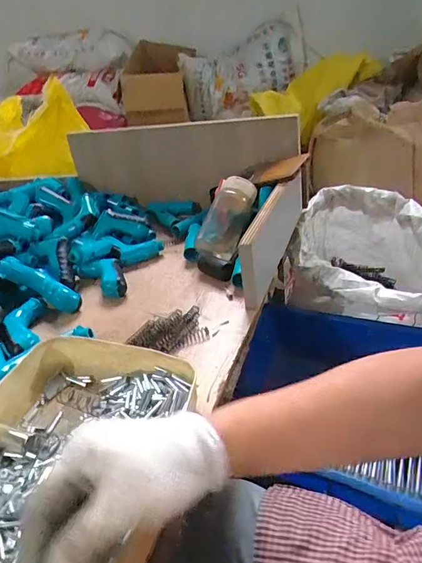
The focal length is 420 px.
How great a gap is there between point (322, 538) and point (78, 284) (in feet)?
1.82

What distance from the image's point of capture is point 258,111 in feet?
8.32

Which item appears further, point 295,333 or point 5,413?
point 295,333

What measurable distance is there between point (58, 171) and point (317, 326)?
0.87 meters

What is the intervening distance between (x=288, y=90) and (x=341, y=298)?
1973 millimetres

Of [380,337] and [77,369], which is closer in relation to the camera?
[77,369]

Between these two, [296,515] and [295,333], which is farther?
[295,333]

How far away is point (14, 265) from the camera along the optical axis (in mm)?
689

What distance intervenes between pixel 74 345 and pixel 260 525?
0.31m

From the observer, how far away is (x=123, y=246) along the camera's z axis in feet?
2.72

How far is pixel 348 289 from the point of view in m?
0.74

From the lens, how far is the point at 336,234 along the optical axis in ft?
3.55

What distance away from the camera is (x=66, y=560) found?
9.10 inches

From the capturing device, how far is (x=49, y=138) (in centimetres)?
124.2

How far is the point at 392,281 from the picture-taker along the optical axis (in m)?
1.02

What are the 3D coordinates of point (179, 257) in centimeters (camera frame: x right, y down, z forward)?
(-6.0, -4.6, 79.7)

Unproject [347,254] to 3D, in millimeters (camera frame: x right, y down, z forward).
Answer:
(364, -71, 1121)

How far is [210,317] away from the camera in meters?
0.62

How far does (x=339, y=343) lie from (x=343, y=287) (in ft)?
0.34

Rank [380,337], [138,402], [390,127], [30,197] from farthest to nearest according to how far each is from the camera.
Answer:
[390,127]
[30,197]
[380,337]
[138,402]

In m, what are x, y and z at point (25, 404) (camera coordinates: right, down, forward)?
(-0.222, 0.146, 0.504)

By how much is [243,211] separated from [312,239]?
0.40m

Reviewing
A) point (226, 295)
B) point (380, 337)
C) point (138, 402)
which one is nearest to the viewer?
point (138, 402)
